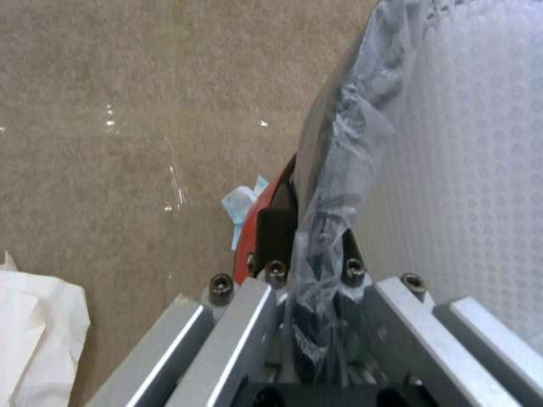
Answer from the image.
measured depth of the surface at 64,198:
35.8 cm
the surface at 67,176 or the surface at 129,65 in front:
the surface at 67,176
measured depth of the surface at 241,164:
44.5 cm
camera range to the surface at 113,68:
44.1 cm
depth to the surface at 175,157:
41.9 cm
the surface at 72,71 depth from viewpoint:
42.1 cm
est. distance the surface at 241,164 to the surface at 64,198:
24.3 cm
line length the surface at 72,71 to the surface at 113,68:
5.7 cm
